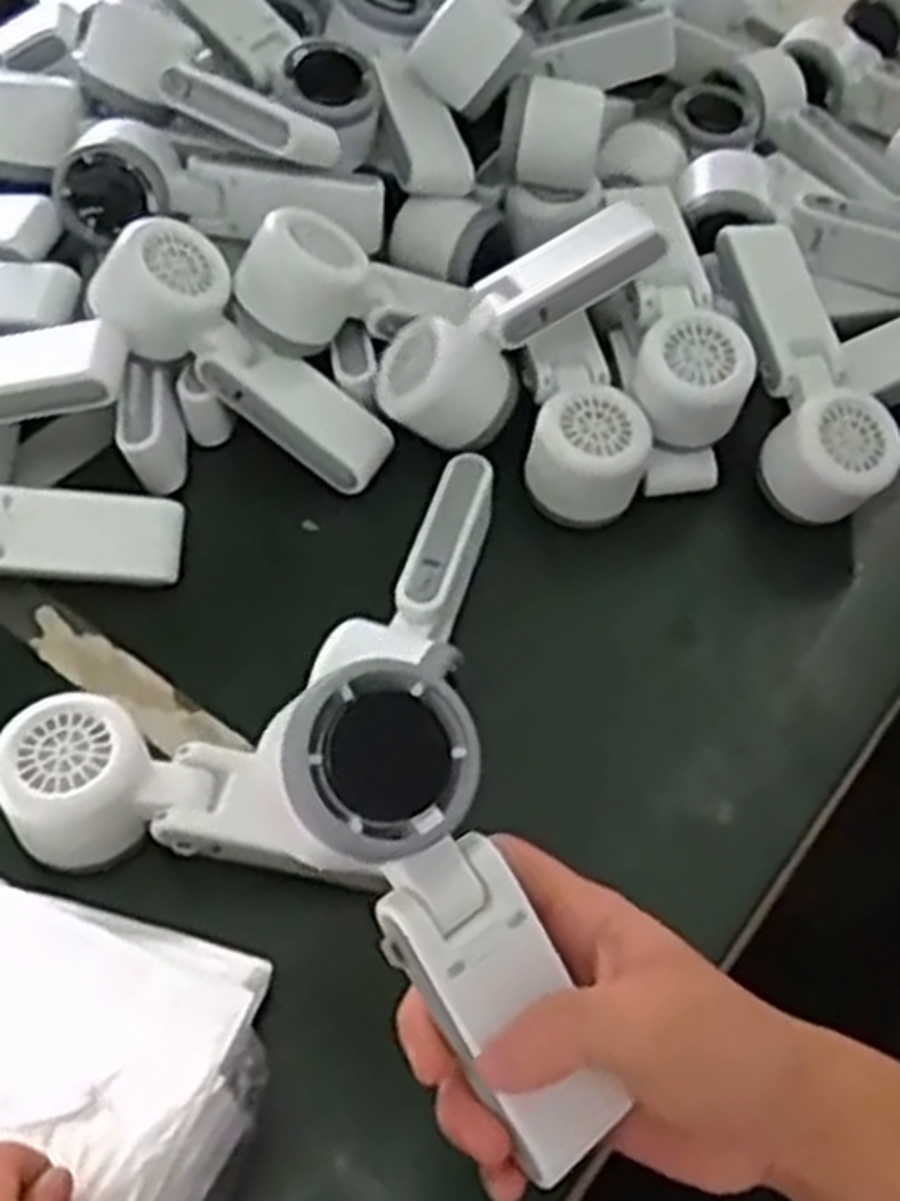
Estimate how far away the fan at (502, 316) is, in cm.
63.5
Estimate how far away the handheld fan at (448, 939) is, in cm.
36.8
